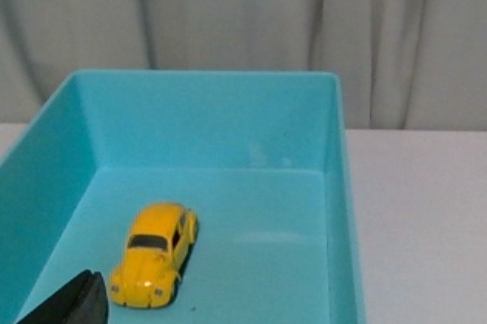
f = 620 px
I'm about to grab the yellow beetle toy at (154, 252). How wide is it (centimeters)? Just about 4.1 centimeters.
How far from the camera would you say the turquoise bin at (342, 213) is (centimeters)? Close to 37.2 centimeters.
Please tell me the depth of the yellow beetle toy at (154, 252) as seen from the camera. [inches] Depth: 16.6 inches.
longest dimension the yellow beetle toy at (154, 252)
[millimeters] I'd guess 83 millimeters.
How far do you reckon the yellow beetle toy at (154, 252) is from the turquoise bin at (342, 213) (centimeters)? Around 13.7 centimeters.
